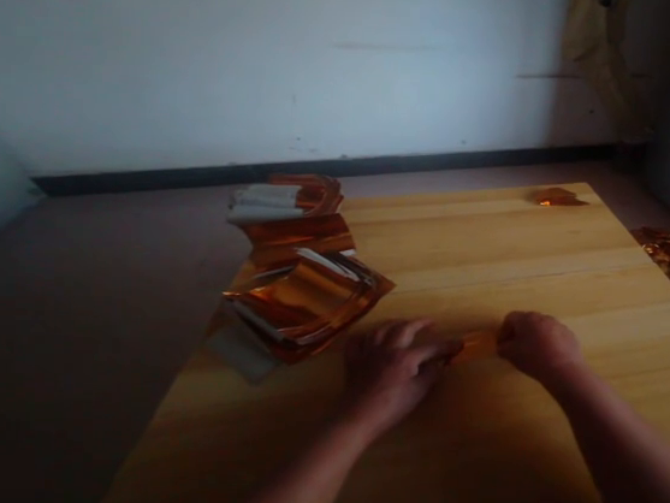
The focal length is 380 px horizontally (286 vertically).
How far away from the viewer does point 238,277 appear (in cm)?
68.8

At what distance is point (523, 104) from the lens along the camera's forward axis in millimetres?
1423

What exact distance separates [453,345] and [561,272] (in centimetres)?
20.9

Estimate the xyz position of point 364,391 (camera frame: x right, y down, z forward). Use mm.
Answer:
(32, 168, 420)

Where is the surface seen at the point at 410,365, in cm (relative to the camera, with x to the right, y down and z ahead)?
(7.4, 14.9, 42.5)

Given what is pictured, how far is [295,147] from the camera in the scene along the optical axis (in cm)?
183.8

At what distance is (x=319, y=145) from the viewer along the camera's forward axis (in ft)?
6.060

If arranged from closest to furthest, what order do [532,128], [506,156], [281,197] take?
[281,197], [532,128], [506,156]

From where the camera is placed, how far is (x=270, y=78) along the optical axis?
1647 millimetres

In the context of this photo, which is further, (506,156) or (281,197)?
(506,156)

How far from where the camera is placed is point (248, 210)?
685 millimetres

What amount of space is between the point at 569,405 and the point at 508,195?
48.8 centimetres

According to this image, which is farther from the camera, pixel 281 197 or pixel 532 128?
pixel 532 128

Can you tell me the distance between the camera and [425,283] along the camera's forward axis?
0.567 meters

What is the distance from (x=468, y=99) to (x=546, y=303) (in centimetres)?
138.4

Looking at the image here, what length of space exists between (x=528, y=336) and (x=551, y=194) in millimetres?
423

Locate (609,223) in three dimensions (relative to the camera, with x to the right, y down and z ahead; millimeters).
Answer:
(443, -43, 554)

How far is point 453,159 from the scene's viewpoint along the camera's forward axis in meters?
1.813

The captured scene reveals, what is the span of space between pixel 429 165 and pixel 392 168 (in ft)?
0.618

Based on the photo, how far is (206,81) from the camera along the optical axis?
5.666ft

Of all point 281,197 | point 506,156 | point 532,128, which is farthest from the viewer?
point 506,156

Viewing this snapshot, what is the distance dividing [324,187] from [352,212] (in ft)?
0.253
